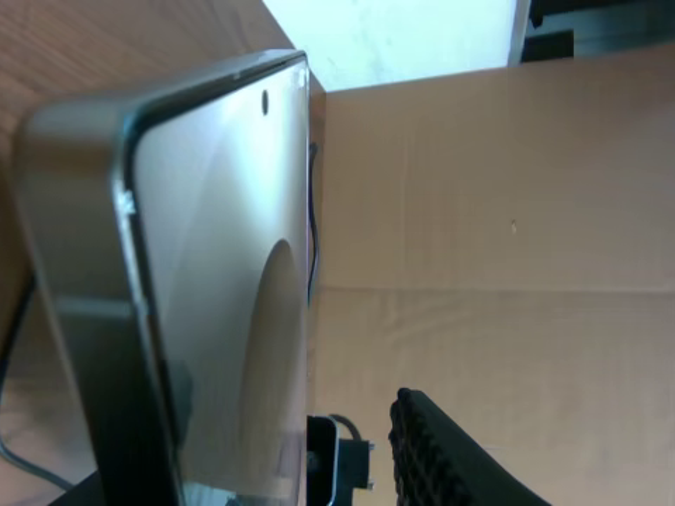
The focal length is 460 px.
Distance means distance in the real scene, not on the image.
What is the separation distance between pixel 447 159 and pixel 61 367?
739 millimetres

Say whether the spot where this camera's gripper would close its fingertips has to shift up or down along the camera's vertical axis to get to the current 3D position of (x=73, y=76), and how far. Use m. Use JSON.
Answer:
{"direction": "up", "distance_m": 0.172}

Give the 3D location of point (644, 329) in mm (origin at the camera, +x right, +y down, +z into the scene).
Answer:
(486, 122, 753)

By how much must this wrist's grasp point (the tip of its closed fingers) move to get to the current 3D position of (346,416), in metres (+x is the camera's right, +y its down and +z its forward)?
(0.024, 0.286, 0.798)

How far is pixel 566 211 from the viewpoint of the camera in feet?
2.650

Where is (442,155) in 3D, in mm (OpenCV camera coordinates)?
(198, -186, 887)

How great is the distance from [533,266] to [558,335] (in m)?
0.122

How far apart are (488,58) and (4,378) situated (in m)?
0.864

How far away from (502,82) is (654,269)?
410 millimetres

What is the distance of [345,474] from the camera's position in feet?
0.733

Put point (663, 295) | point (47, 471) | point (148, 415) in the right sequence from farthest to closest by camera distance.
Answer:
1. point (663, 295)
2. point (47, 471)
3. point (148, 415)

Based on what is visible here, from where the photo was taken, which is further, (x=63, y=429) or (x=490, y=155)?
(x=490, y=155)

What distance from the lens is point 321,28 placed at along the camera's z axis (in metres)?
0.751

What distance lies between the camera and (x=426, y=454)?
0.260 ft

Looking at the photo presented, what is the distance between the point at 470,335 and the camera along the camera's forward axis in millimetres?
835

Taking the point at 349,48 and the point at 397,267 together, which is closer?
the point at 349,48

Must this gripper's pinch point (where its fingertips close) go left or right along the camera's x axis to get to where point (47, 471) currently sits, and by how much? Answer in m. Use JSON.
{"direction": "left", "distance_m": 0.208}

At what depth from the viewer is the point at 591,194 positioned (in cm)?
79.7

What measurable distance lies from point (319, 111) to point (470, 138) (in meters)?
0.299

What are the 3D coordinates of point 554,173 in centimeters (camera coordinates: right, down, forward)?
(37.7, -13.8, 81.9)

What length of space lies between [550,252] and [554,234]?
1.27 inches

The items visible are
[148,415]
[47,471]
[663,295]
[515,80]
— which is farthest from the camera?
[515,80]

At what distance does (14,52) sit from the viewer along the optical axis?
0.296m

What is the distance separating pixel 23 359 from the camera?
30.4 cm

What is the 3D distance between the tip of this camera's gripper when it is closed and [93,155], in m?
0.077

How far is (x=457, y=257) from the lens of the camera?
85.7cm

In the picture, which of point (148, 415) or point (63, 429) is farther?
point (63, 429)
